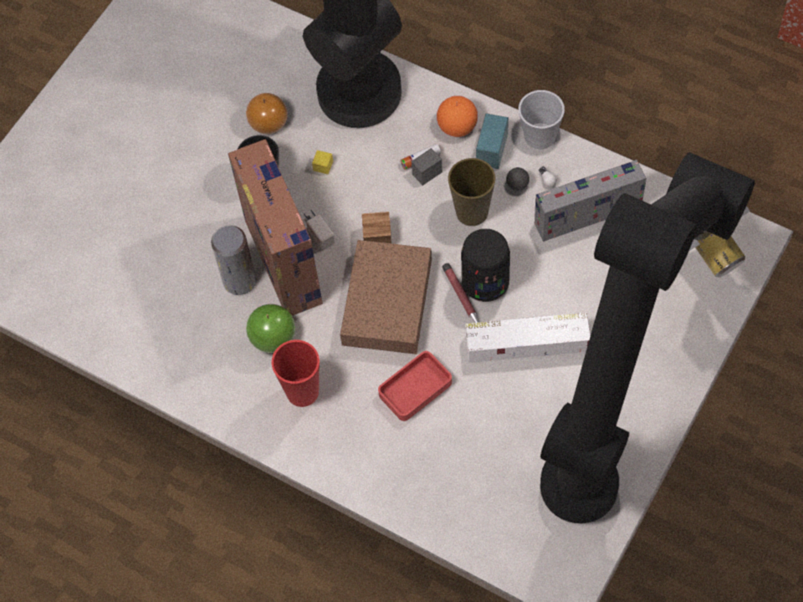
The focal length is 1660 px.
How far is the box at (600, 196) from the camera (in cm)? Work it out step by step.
Real span ≈ 17.9 cm
Endpoints: (534, 219), (645, 181)
Span in the image = √((645 - 534)² + (219 - 181)²) = 117 px
Depth = focal length × real span / span in the image = 1660 × 17.9 / 117 = 254.0 cm
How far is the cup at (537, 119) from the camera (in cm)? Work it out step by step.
Real span ≈ 8.9 cm
Endpoints: (529, 144), (547, 91)
Span in the image = √((547 - 529)² + (144 - 91)²) = 56 px
Depth = focal length × real span / span in the image = 1660 × 8.9 / 56 = 263.8 cm
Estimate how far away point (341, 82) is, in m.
2.651
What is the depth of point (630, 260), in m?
1.931
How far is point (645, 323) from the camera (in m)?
2.036
